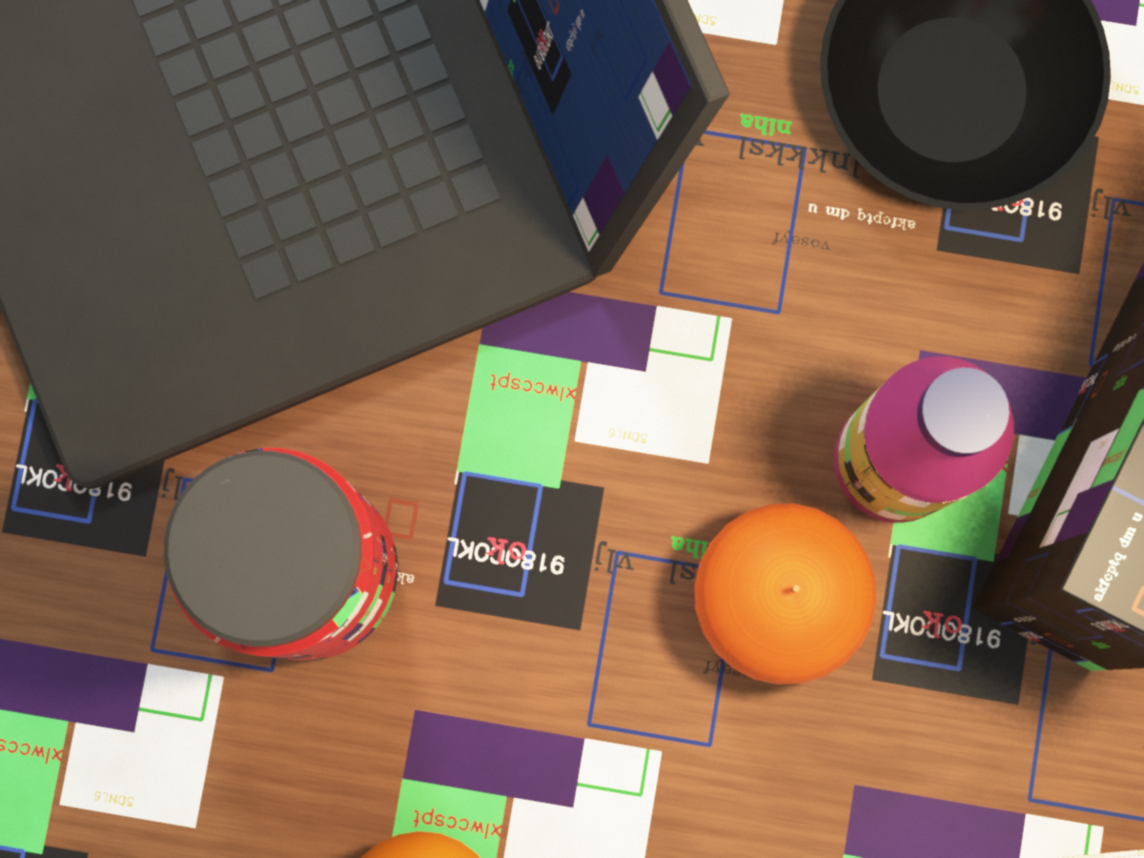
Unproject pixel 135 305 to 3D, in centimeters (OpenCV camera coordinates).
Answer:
(-18.3, -5.2, 88.8)

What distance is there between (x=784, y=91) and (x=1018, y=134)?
0.102 m

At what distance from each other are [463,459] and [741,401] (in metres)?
0.120

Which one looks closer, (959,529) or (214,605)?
(214,605)

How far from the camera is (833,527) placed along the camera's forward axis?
2.741 ft

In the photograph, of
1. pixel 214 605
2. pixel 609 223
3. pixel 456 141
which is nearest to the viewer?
pixel 214 605

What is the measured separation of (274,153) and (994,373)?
12.56 inches

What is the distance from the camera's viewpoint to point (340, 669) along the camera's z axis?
88.1 cm

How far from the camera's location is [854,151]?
2.860 feet

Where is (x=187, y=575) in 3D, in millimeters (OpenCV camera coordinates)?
(-136, 52, 748)

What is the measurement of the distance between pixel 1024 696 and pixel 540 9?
345mm

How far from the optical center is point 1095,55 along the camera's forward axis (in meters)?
0.882

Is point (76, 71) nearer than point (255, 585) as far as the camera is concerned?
No

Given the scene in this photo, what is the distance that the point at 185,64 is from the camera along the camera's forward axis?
2.952 ft

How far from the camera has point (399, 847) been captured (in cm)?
82.6

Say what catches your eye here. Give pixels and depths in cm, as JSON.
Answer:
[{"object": "bottle", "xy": [924, 439], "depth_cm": 75.4}]

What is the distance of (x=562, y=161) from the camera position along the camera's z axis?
867 mm

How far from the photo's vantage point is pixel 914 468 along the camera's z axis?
768mm
